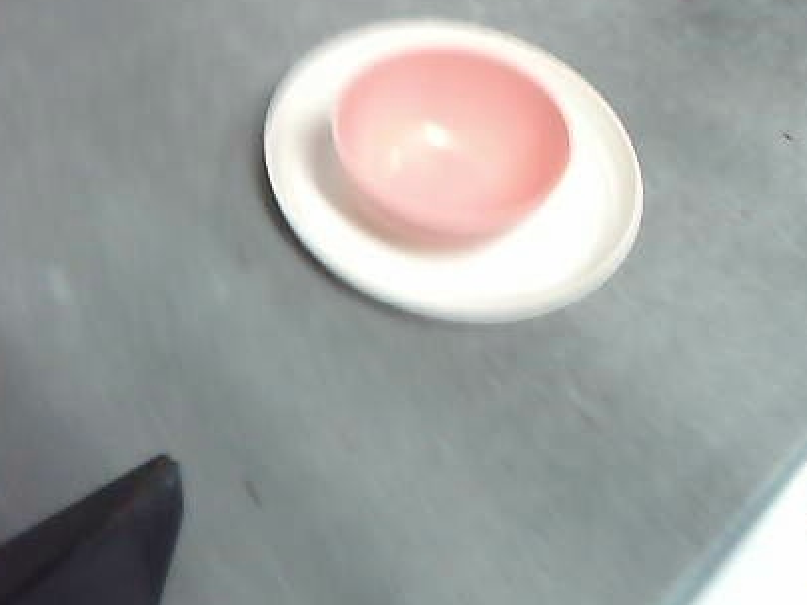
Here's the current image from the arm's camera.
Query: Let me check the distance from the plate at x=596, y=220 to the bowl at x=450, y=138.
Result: 94 mm
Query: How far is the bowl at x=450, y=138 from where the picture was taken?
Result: 507 mm
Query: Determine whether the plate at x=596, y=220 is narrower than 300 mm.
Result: yep
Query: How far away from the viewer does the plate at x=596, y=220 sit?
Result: 505 mm
